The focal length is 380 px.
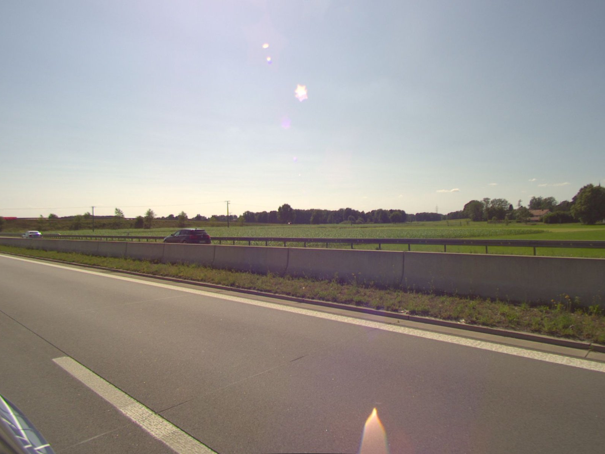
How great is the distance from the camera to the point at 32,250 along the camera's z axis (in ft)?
91.7

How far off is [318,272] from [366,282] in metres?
1.50

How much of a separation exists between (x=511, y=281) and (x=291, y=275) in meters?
5.13

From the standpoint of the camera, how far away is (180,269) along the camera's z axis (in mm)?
12935

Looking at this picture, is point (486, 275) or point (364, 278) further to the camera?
point (364, 278)

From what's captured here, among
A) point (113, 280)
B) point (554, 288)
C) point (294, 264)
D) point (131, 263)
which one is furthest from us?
point (131, 263)

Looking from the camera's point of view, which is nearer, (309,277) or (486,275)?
(486,275)

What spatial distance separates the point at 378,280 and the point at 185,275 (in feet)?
20.7

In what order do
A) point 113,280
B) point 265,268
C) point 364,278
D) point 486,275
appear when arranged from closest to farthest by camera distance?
point 486,275
point 364,278
point 265,268
point 113,280

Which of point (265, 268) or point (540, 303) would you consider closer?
point (540, 303)

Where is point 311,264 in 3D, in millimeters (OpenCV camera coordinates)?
(246, 946, 9740)

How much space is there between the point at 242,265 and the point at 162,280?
2.69 metres

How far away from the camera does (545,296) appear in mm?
6103

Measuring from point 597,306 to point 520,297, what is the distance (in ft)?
3.51

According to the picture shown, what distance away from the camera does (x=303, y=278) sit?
9.58 metres

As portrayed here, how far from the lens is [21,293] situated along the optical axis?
963 cm

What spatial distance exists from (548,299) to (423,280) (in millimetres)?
2200

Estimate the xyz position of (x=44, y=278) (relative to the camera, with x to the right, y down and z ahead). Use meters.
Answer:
(-8.51, 1.64, 12.64)

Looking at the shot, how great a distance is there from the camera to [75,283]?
1142 centimetres

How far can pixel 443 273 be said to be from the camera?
7.39m

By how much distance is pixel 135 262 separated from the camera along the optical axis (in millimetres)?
15626

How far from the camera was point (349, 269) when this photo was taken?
8923 mm

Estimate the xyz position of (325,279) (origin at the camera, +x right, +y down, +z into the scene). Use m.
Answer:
(0.57, 1.24, 9.17)
